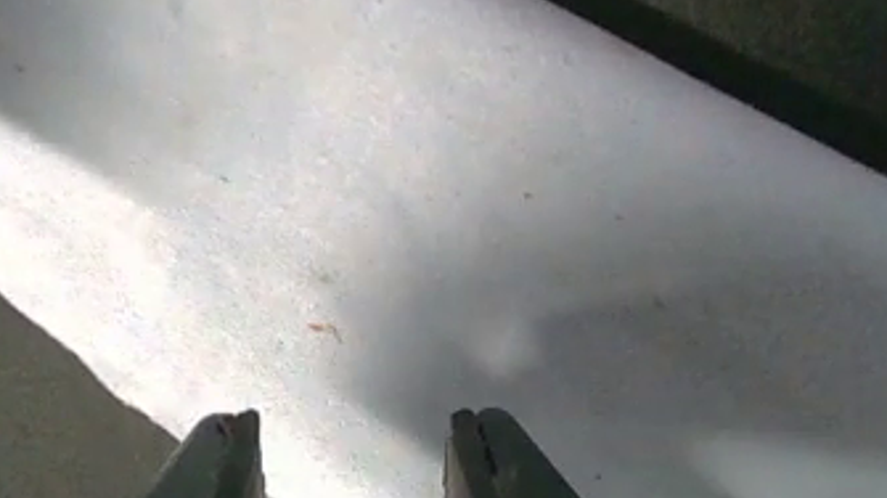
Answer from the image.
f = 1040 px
**Give the horizontal offset in the image from the fingertips to the cloth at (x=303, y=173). [cm] Positive means left.**
0.6

**What's the forward offset of the cloth from the fingertips along the tool axis? [cm]**
2.4

**Looking at the wrist camera feed, what's the up/down separation between the cloth and the gripper's pointing line? [cm] Use signs: + is down.**
-1.7

